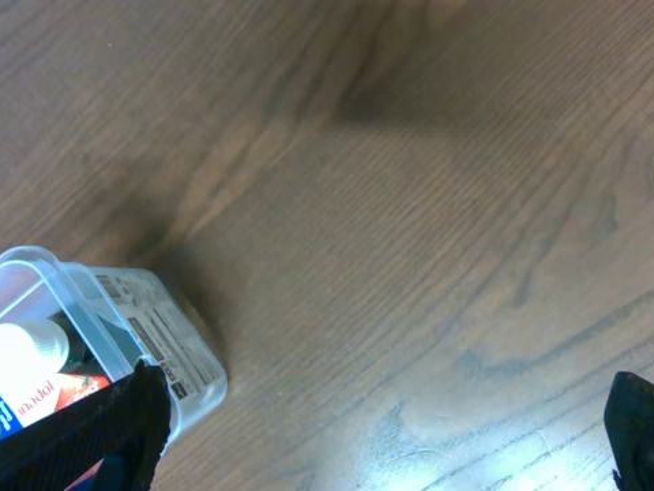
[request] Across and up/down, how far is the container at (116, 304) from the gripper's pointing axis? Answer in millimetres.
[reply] Move the gripper 151 millimeters left and 61 millimeters down.
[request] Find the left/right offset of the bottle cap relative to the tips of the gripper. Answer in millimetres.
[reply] Close to 165 millimeters left.
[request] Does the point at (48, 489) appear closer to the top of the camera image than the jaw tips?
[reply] No.
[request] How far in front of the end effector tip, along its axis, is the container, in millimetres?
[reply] About 135 millimeters along the axis.
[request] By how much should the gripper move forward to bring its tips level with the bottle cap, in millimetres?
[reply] Around 88 millimeters forward.
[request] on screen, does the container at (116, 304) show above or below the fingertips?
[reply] In the frame, the container at (116, 304) is above the fingertips.
